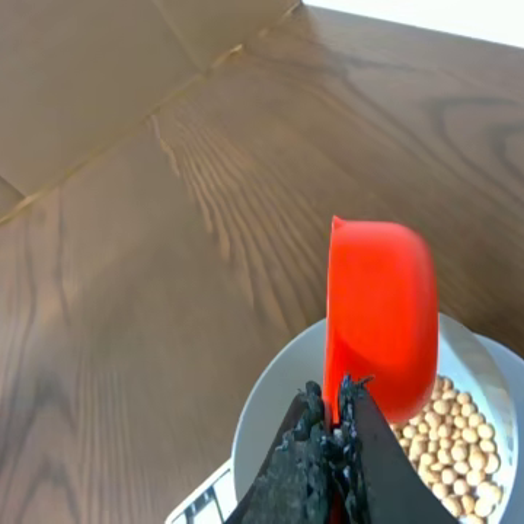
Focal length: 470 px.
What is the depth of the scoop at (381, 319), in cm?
11.6
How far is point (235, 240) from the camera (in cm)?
46.3
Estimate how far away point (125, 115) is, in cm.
82.3
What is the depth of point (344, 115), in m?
0.526
